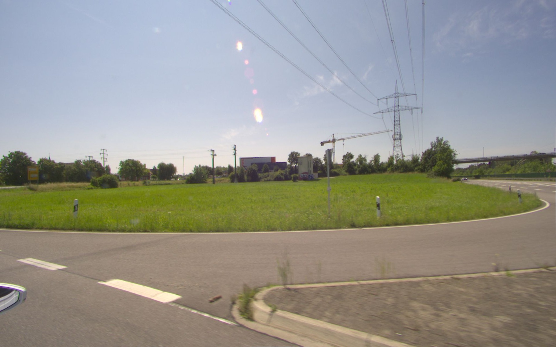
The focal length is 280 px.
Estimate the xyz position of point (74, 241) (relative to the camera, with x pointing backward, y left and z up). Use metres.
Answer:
(-7.61, 5.46, -1.62)

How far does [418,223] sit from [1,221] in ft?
51.0

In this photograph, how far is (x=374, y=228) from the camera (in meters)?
9.60

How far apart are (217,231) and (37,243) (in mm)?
4696

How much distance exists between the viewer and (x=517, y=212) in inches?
528

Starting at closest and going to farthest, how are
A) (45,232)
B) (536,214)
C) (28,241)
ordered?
(28,241)
(45,232)
(536,214)

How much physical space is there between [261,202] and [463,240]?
1655 centimetres

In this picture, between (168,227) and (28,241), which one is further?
(168,227)

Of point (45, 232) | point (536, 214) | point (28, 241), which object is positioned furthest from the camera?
point (536, 214)

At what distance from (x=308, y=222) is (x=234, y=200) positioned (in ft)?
52.9

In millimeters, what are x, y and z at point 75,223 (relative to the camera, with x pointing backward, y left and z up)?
(-9873, 7041, -1497)

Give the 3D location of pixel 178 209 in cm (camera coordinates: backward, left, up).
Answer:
(-1838, 645, -189)

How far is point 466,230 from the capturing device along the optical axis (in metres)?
8.88

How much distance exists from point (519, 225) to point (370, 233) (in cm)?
561

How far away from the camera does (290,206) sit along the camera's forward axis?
19.1 meters

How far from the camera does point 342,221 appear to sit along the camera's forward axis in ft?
35.1

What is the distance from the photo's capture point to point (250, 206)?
19643 mm

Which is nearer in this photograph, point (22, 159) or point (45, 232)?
point (45, 232)

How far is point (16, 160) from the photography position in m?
73.3

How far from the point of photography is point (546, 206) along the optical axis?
16.5 meters

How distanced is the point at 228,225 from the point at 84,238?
163 inches

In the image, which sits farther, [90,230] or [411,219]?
[411,219]

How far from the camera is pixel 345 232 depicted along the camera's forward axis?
891cm
